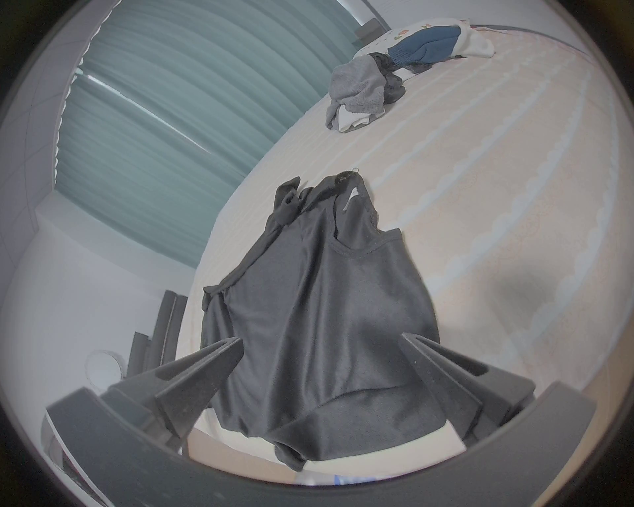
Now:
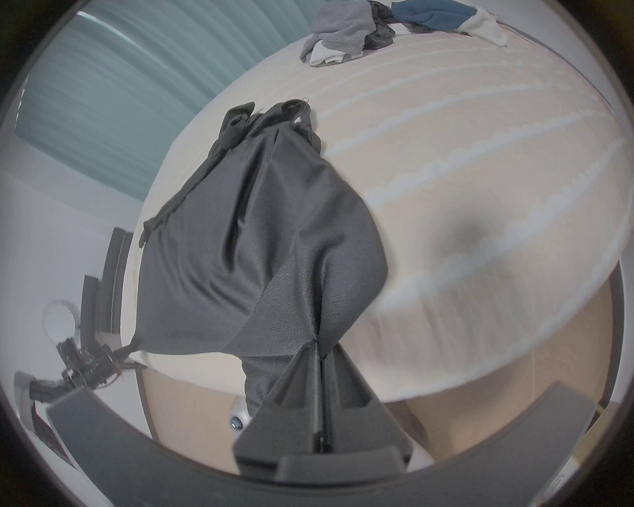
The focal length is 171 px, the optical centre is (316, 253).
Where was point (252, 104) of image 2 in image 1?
[297, 179]
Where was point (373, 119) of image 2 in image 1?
[429, 181]
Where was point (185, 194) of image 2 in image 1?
[245, 269]
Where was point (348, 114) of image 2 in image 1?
[401, 179]
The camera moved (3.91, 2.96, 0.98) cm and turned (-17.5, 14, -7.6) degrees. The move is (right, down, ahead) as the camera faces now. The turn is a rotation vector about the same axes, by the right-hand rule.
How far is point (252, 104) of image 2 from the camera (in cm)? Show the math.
Same point in image 1: (297, 179)
Lens distortion: too large to triangulate
Depth ~ 25.9 cm
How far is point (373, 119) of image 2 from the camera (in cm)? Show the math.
Same point in image 1: (429, 181)
Lens distortion: too large to triangulate
Depth ~ 15.2 cm
